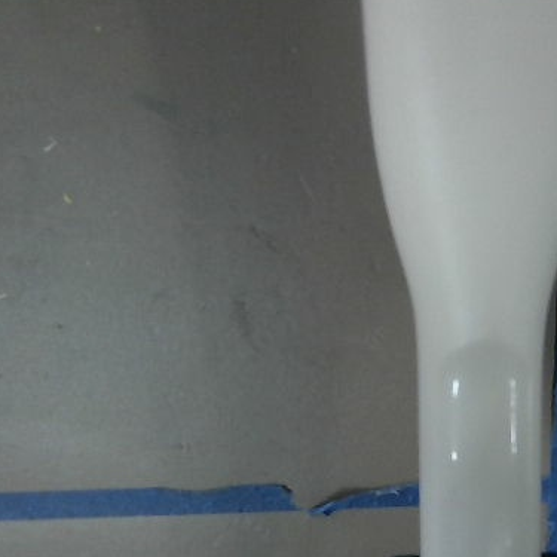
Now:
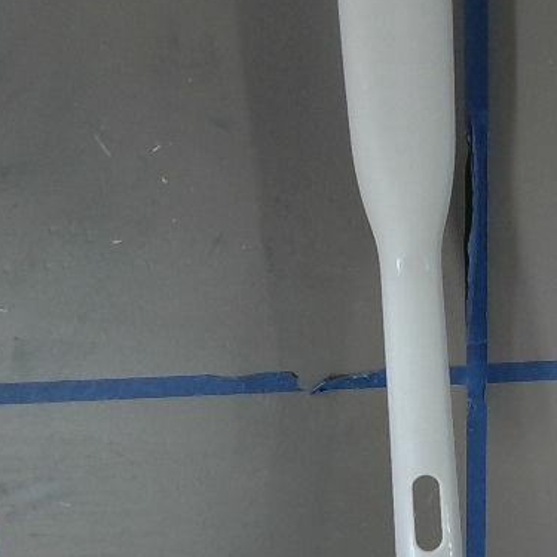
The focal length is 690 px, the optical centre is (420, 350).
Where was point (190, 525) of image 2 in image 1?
out of view
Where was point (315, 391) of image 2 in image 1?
[319, 511]
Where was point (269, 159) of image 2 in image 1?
[238, 163]
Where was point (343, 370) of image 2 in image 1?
[363, 483]
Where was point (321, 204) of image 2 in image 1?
[326, 236]
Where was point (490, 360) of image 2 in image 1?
out of view
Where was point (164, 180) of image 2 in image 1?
[66, 197]
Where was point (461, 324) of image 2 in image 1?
[545, 419]
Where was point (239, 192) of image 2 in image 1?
[191, 216]
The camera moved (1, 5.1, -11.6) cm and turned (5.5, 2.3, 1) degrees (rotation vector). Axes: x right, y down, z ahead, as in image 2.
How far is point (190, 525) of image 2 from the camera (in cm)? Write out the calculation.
Match in image 1: out of view, so can't triangulate
Depth ≈ 33.4 cm
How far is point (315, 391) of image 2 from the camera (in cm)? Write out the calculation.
Match in image 1: (319, 511)
Lens distortion: small
Without the rotation = (319, 511) rotated by (-5.5, -2.3, -1) degrees = (291, 586)
Parallax in y = 586 − 391 = 195 px
Pixels from centre = 586 − 350 = 236 px
Depth = (focal length × move down − pixels from centre × move ahead) / parallax = (690 × 5.1 − 236 × (-11.6)) / 195 = (3519 − (-2737.6)) / 195 = 6256.6 / 195 = 32.1 cm
